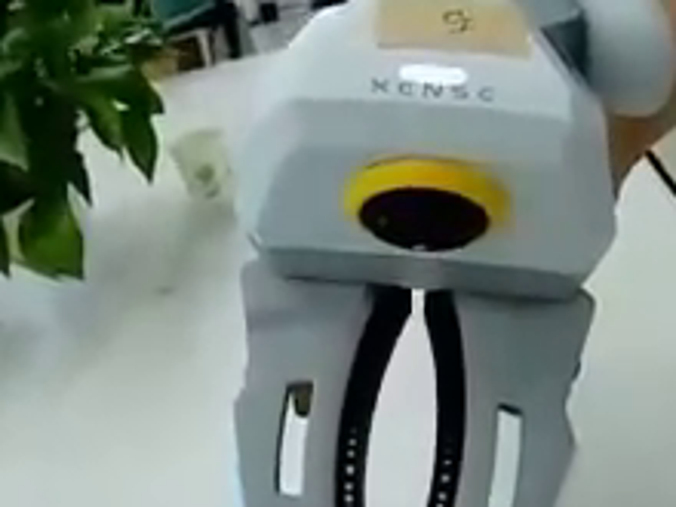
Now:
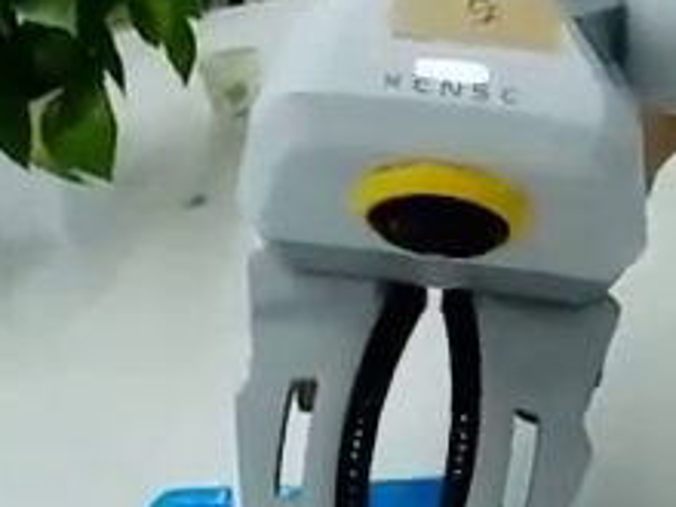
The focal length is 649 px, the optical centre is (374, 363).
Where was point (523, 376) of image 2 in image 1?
moved
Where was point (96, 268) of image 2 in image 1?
[78, 355]
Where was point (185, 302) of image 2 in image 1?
[147, 391]
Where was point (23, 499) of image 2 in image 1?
out of view
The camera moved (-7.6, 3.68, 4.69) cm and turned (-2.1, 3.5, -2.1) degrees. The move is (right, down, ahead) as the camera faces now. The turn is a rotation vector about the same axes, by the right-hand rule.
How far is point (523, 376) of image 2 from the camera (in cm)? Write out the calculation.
Same point in image 1: it moved, so can't triangulate
Depth ≈ 14.1 cm
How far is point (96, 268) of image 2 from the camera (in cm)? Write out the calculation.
Same point in image 1: (78, 355)
Lens distortion: too large to triangulate
Depth ≈ 46.1 cm
